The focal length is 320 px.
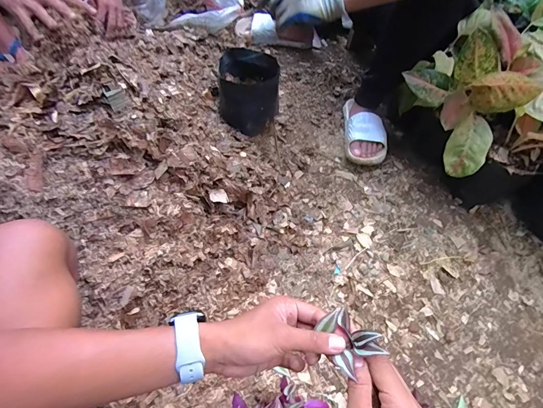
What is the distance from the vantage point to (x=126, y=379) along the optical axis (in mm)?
304

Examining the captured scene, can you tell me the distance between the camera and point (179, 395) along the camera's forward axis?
1.828 feet

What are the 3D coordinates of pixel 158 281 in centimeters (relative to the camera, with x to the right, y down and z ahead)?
(-20.5, 13.9, 57.5)

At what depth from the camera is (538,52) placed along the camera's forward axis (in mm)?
764

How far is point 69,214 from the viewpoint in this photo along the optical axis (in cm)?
53.9

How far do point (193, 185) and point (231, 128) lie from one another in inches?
11.32

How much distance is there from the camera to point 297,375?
62.6 centimetres

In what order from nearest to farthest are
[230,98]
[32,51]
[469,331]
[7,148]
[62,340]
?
[62,340]
[7,148]
[469,331]
[230,98]
[32,51]

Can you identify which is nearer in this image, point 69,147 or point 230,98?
point 69,147

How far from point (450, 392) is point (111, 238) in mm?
715

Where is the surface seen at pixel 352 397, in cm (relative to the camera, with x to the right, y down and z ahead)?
(7.3, 17.6, 29.0)

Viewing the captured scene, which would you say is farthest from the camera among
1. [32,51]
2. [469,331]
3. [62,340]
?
[32,51]

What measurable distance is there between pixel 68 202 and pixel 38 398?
0.342 metres

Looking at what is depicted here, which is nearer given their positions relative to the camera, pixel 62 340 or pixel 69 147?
pixel 62 340

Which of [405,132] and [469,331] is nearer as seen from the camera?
[469,331]

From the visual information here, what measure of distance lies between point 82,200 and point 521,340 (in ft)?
3.035

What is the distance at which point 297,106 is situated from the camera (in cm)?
103.3

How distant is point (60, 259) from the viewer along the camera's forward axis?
387 millimetres

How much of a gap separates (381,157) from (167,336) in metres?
0.755

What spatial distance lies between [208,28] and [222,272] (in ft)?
2.702

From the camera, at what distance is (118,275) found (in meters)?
0.552

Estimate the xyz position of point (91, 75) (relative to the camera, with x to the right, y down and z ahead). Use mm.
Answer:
(-319, -229, 567)

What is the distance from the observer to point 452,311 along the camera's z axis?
0.714 m
